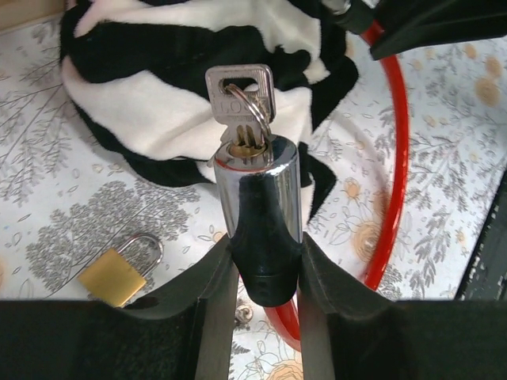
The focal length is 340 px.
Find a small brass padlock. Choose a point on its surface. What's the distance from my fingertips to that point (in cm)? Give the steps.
Where the fingertips would meet: pixel (268, 236), depth: about 14.9 cm
Small brass padlock: pixel (112, 280), depth: about 24.2 cm
Forward = object depth - fingertip depth = 24.2 - 14.9 = 9.3 cm
Right of the fingertips: about -11.3 cm
Down from the fingertips: about 4.3 cm
Straight-line distance = sqrt(forward^2 + right^2 + down^2) = sqrt(9.3^2 + (-11.3)^2 + 4.3^2) = 15.3 cm
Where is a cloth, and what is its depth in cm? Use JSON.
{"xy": [142, 47], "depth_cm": 19.6}
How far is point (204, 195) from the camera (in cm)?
28.6
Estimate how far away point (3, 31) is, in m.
0.261
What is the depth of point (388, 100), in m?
0.368
